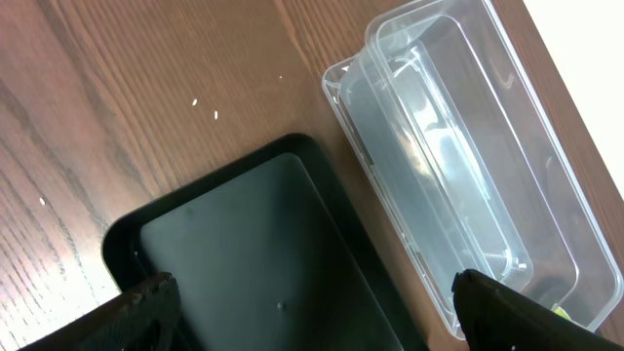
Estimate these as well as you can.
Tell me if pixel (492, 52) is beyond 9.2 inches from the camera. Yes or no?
yes
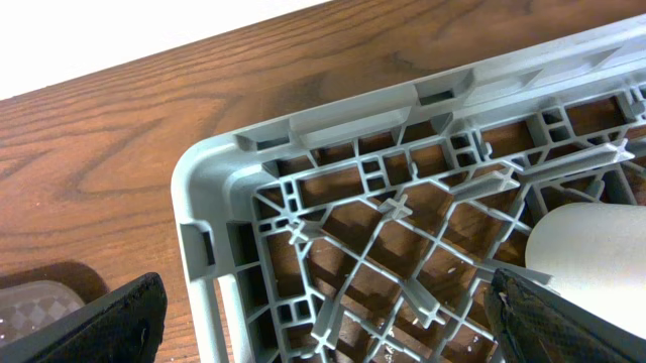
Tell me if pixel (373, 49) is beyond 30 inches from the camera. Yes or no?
no
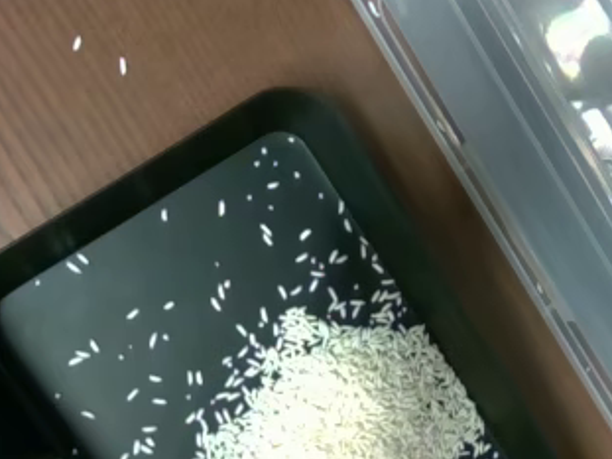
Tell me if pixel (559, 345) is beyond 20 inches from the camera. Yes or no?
no
